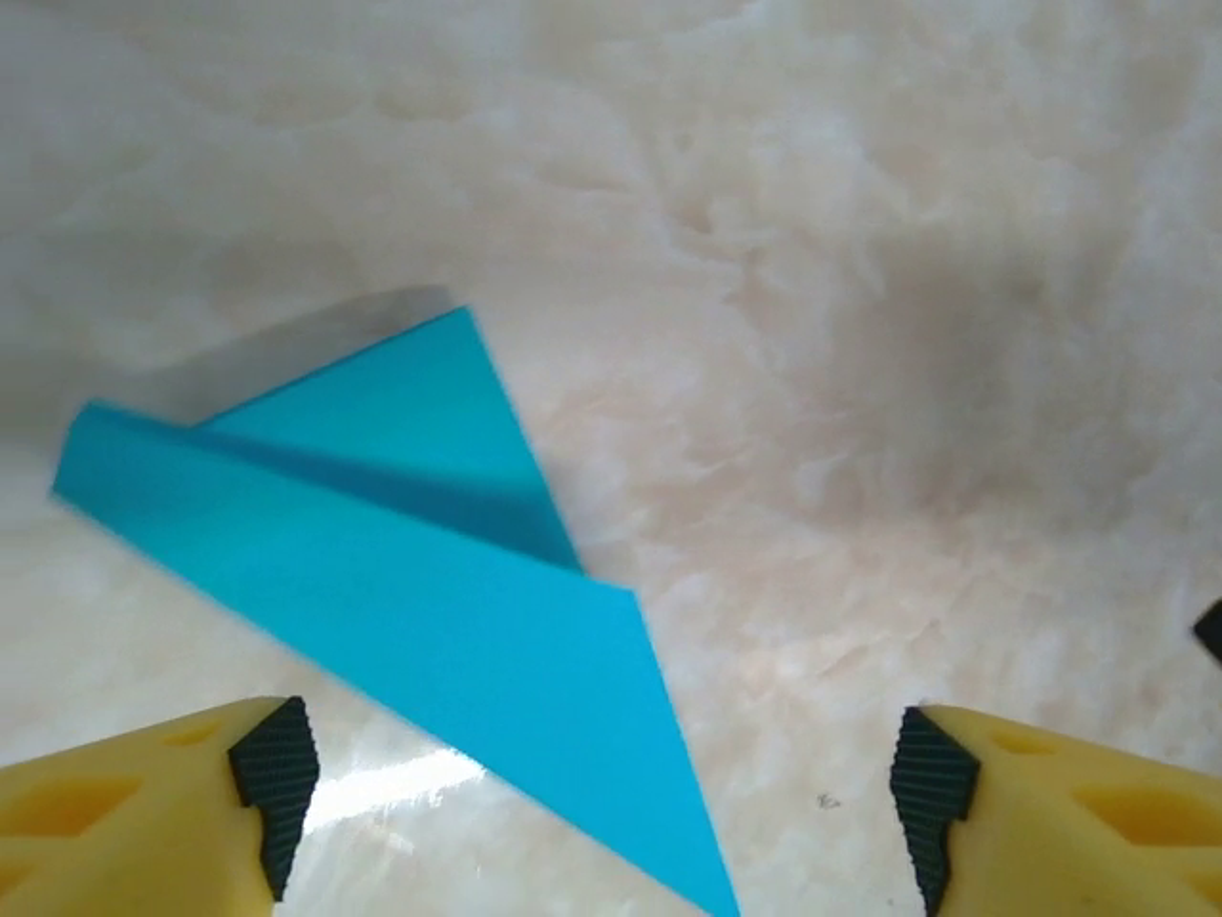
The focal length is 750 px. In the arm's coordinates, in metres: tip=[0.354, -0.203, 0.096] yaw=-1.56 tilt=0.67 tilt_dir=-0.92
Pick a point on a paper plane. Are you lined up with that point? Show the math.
Paper plane: pixel (430, 574)
Spot straight below the gripper: (423, 613)
Gap right in the picture ≈ 0.001 m
Gap up in the picture ≈ 0.008 m
Picture right, in the arm's axes = (cos(yaw), sin(yaw)) = (cos(-1.56), sin(-1.56)) = (0.011, -1.000)
Picture up, in the arm's axes = (-sin(yaw), cos(yaw)) = (1.000, 0.011)
Move = gap right · picture right + gap up · picture up = 0.001 · (0.011, -1.000) + 0.008 · (1.000, 0.011) = (0.008, -0.001) m
New position = tip + move = (0.354, -0.203) + (0.008, -0.001) = (0.362, -0.204) m
Distance to move = √(0.008² + (-0.001)²) = 0.008 m
Lined up (within 0.02 m)? 0.008 < 0.02, so yes
